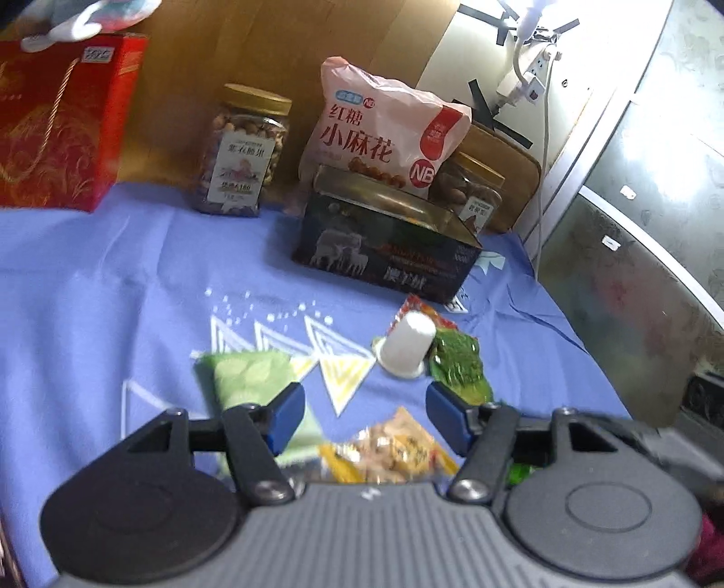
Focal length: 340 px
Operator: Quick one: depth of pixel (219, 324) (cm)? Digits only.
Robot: 23.6
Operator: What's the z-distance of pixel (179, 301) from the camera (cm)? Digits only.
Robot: 23.2
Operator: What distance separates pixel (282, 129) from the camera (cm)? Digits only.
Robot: 35.3
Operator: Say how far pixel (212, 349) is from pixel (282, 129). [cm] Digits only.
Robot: 28.0
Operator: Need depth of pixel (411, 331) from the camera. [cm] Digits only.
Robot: 27.0
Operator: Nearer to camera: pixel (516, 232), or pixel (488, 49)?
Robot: pixel (488, 49)
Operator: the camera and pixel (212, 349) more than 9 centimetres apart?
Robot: yes
